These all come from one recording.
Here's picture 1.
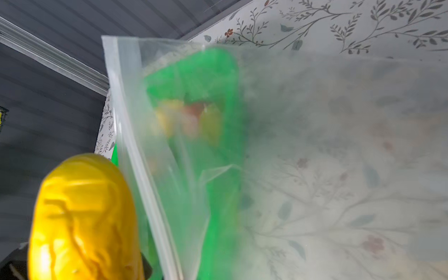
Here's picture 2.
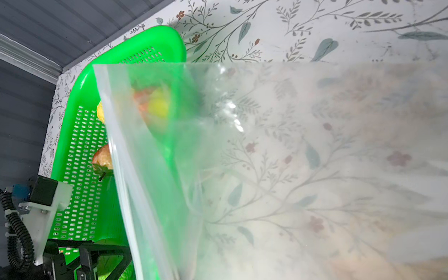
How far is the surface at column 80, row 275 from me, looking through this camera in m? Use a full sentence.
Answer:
The surface at column 80, row 275 is at a depth of 0.226 m.
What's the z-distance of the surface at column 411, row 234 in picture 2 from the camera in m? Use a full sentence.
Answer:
The scene depth at the surface at column 411, row 234 in picture 2 is 0.227 m.
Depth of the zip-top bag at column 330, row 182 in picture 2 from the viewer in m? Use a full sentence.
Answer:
The zip-top bag at column 330, row 182 in picture 2 has a depth from the camera of 0.263 m.
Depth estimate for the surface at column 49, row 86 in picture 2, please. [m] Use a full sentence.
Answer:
The distance between the lens and the surface at column 49, row 86 in picture 2 is 0.697 m.
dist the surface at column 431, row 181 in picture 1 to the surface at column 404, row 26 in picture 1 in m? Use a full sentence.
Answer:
A straight line from the surface at column 431, row 181 in picture 1 to the surface at column 404, row 26 in picture 1 would be 0.166 m long.
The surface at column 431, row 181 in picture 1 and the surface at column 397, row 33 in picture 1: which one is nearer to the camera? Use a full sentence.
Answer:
Of the surface at column 431, row 181 in picture 1 and the surface at column 397, row 33 in picture 1, the camera is closer to the surface at column 431, row 181 in picture 1.
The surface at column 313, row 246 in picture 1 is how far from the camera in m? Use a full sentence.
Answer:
The photo places the surface at column 313, row 246 in picture 1 at a depth of 0.294 m.
